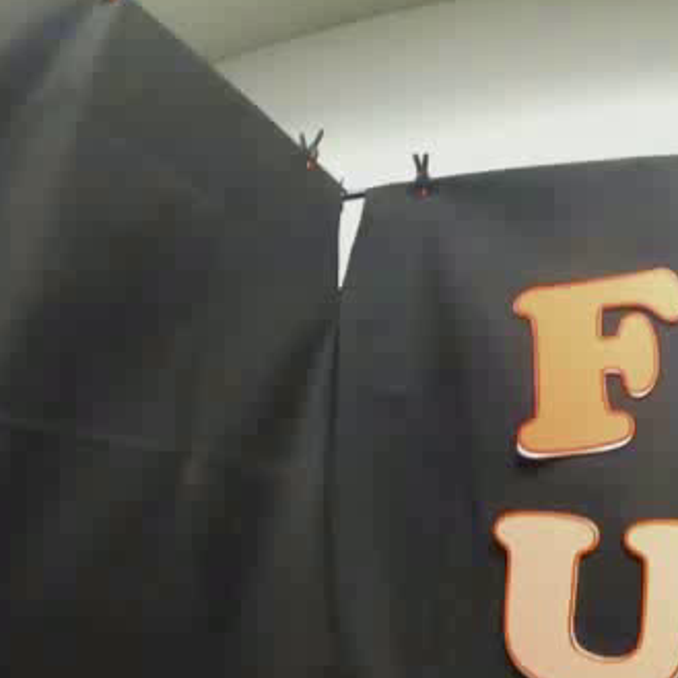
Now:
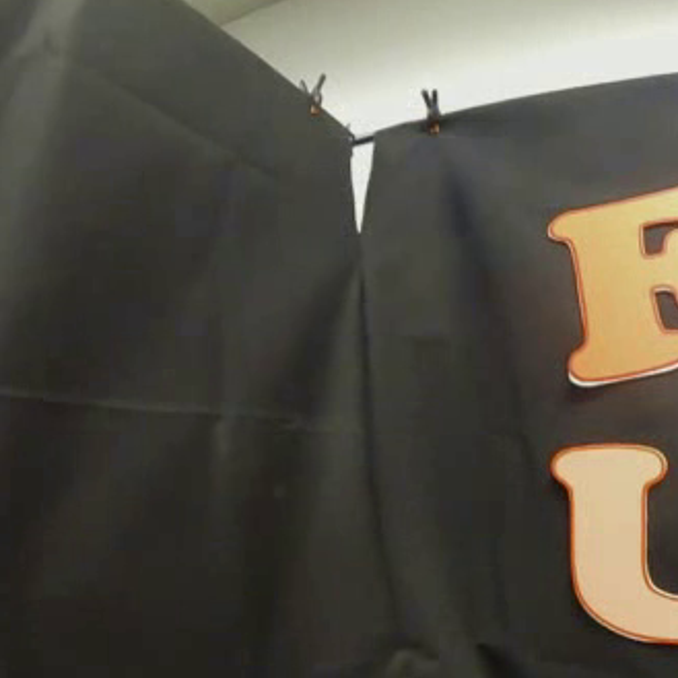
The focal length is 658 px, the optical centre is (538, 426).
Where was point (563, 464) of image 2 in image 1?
[505, 527]
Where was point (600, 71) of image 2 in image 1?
[588, 146]
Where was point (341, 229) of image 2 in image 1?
[322, 284]
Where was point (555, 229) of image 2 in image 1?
[519, 305]
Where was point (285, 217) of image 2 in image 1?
[271, 269]
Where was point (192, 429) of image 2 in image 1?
[165, 467]
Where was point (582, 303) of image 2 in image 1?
[536, 378]
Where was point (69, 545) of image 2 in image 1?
[45, 561]
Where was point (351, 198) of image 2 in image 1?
[336, 254]
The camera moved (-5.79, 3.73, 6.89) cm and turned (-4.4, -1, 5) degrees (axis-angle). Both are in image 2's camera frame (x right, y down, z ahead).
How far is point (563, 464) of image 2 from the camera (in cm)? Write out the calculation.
Same point in image 1: (505, 527)
Lens distortion: too large to triangulate
Depth ~ 93.7 cm
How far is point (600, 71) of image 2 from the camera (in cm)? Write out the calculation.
Same point in image 1: (588, 146)
Lens distortion: too large to triangulate
Depth ~ 111.8 cm
